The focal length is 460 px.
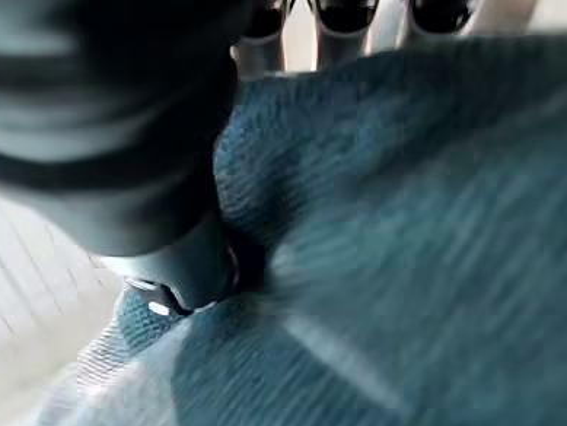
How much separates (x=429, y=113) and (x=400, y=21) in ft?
0.232

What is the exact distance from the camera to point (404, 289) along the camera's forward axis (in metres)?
0.068

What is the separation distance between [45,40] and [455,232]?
5.6cm

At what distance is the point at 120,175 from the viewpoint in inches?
2.34

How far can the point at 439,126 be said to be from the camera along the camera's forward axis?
0.075 meters

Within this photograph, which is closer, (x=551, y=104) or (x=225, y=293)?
(x=551, y=104)

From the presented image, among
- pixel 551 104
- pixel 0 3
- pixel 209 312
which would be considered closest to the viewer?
pixel 0 3

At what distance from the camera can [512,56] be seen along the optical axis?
0.072 metres

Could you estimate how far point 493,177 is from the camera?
0.067 m

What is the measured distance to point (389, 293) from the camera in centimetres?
7.0

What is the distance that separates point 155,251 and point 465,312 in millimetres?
49

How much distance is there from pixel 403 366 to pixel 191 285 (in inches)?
1.69

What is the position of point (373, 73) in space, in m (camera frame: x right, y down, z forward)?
(0.016, -0.025, 0.083)

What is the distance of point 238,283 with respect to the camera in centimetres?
9.2

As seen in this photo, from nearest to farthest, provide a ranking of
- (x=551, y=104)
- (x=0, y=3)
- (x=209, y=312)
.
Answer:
(x=0, y=3) → (x=551, y=104) → (x=209, y=312)

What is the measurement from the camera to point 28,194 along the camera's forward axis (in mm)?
59

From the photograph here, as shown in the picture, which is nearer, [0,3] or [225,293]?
[0,3]

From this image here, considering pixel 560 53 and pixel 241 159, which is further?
pixel 241 159

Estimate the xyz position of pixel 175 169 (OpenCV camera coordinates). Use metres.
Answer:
(-0.015, -0.006, 0.063)

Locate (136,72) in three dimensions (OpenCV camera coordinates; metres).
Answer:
(-0.017, -0.016, 0.051)

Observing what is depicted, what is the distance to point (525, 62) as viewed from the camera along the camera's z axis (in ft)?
0.234

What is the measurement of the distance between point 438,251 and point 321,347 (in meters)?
0.023

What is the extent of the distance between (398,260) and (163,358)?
50mm
